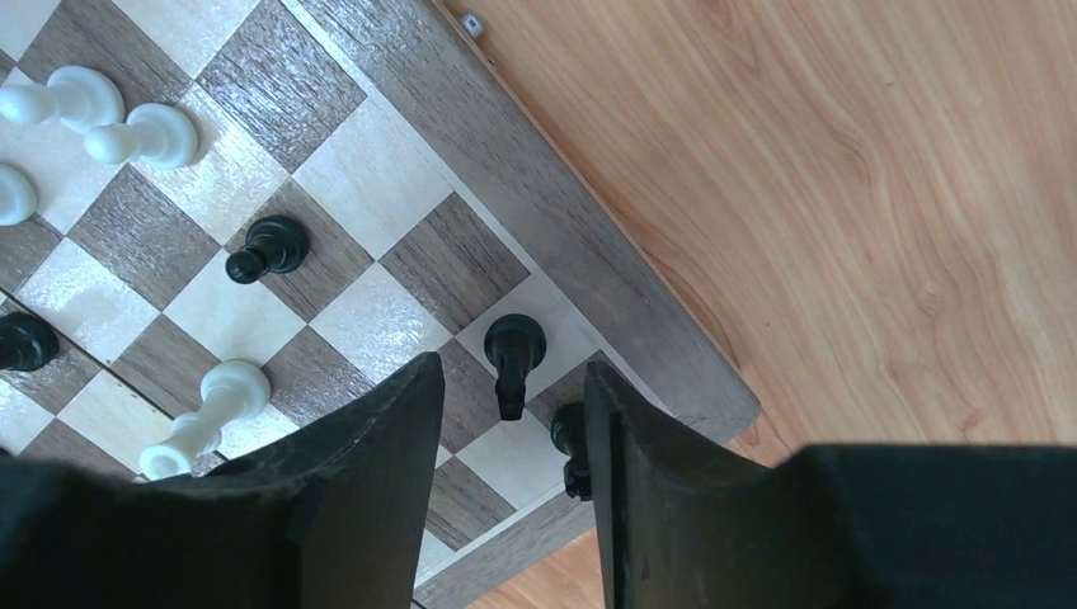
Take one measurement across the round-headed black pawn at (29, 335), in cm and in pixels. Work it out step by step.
Physical span ≈ 1.6 cm
Opposite edges: (29, 315), (29, 371)
Span in pixels = 371 - 315 = 56 px
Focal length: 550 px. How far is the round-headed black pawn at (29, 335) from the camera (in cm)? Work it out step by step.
Distance = focal length · physical span / span in pixels = 550 · 1.6 / 56 = 15.7 cm
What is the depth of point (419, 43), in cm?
12.9
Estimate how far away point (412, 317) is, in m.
0.16
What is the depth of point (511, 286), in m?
0.15
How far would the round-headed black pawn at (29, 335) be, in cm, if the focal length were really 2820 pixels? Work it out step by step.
Distance = focal length · physical span / span in pixels = 2820 · 1.6 / 56 = 80.6 cm
